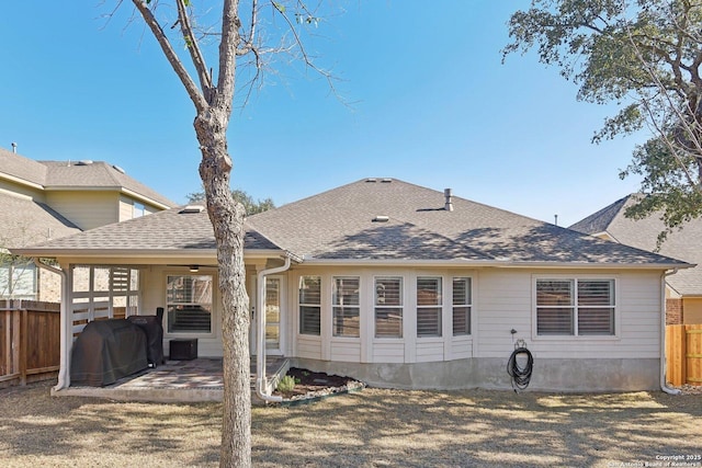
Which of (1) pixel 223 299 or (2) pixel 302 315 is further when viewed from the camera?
(2) pixel 302 315

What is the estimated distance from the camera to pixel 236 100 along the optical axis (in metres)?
6.29

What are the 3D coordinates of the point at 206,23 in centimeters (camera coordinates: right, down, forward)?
(-184, -269, 580)

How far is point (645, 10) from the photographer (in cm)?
906

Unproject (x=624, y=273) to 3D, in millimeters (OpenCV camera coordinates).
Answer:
(5819, 840, 9648)

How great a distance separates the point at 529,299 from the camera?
969 centimetres

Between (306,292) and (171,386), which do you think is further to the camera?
(306,292)

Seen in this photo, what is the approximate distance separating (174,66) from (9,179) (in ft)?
45.1

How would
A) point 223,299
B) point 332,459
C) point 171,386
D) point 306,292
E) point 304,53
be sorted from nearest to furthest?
point 223,299, point 332,459, point 304,53, point 171,386, point 306,292

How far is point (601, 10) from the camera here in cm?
935

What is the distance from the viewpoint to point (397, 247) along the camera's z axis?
360 inches

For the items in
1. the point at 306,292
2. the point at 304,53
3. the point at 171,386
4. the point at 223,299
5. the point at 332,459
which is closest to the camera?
the point at 223,299

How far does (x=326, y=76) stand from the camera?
20.6 feet

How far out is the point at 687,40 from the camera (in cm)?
905

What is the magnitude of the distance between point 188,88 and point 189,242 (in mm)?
3276

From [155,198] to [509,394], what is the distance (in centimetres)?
1580

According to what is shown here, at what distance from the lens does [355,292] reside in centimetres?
902

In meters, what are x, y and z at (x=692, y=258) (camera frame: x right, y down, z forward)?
(12.08, 0.85, 16.05)

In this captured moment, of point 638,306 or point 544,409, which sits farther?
point 638,306

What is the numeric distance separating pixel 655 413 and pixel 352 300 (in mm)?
5532

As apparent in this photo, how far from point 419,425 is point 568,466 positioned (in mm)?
2054

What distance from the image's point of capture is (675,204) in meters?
9.58

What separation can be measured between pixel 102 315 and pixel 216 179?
23.2ft
